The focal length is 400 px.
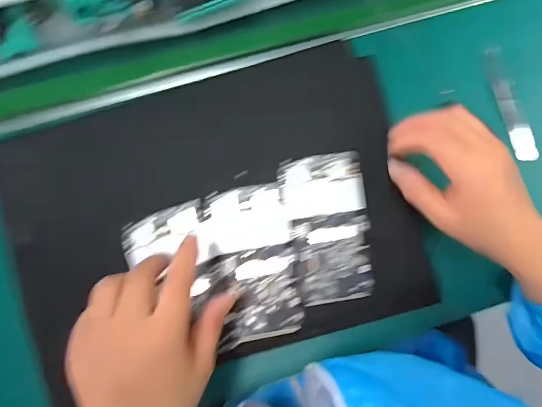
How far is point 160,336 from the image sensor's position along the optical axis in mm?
277

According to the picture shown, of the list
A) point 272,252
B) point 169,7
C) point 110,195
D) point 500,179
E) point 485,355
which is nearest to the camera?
point 500,179

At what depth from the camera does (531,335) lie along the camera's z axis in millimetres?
305

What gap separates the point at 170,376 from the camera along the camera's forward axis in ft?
0.911

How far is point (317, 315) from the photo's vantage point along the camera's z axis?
351 mm

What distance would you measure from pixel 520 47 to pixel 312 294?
32.3 centimetres

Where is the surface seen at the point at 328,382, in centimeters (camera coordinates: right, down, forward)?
(3.6, 11.2, 24.2)

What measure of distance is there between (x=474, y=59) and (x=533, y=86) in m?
0.066

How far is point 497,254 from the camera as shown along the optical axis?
284 millimetres

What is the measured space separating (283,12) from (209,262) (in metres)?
0.297

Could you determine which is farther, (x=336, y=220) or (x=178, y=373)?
(x=336, y=220)

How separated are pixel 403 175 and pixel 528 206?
0.098m

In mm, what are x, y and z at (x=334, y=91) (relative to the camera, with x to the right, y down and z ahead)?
(69, -116, 425)

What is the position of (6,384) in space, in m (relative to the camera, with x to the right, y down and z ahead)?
(-0.248, 0.173, 0.414)

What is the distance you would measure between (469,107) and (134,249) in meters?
0.344

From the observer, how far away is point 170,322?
0.282 meters

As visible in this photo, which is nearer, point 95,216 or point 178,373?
point 178,373

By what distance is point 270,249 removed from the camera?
356 millimetres

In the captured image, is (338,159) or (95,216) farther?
(95,216)

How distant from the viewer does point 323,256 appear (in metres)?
0.352

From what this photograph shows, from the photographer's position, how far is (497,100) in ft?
1.258

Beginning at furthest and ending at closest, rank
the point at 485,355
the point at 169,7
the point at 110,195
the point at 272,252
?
the point at 485,355
the point at 110,195
the point at 169,7
the point at 272,252

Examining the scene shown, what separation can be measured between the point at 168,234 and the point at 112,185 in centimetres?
10.4
